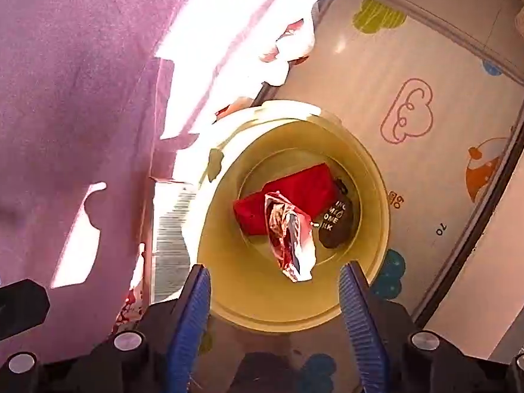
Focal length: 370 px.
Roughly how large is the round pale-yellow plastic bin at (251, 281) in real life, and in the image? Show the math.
True size ≈ 28.2 cm
Edge pixels: (250, 108), (321, 323)
Size in the image = √((321 − 250)² + (323 − 108)²) = 226 px
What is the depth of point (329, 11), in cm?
70.4
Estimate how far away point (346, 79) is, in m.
0.693
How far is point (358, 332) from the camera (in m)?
0.094
